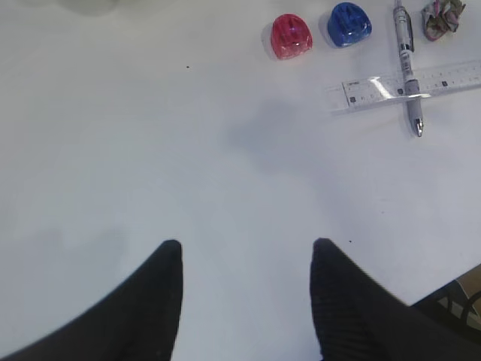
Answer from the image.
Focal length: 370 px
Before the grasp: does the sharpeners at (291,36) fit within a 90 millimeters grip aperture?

yes

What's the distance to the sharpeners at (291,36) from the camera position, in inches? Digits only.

14.2

